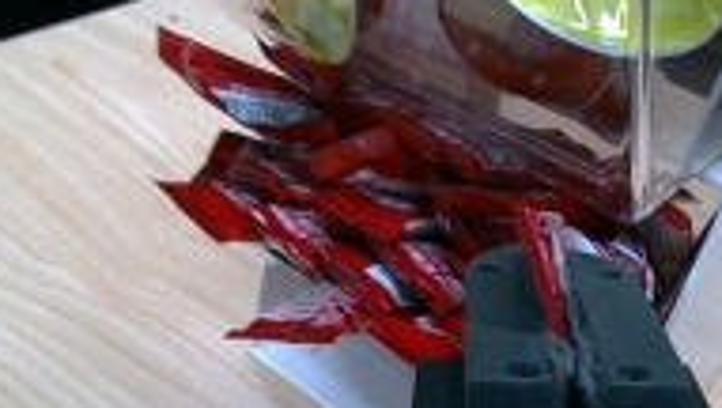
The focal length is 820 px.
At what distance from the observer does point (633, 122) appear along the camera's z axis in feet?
0.451

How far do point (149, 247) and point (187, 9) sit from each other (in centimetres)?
23.7

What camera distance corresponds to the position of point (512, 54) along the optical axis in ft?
0.484

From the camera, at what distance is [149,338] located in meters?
0.311

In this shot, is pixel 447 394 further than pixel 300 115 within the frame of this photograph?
No

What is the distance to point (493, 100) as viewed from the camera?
0.535 ft

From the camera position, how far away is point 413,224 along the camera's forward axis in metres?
0.199

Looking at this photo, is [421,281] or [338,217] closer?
[421,281]

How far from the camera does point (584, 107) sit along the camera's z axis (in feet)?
0.476

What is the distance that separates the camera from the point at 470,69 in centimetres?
16.1

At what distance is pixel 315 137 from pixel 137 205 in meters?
0.186

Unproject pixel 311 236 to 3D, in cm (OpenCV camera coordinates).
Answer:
(-1.2, 0.8, 21.0)

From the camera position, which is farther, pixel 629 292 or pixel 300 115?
pixel 300 115

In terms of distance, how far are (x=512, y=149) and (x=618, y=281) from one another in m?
0.074

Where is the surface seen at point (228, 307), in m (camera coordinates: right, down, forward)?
(-0.050, 0.041, 0.324)

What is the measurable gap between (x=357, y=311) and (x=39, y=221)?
0.724ft

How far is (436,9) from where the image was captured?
0.509 ft

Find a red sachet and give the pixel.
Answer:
(546, 243)
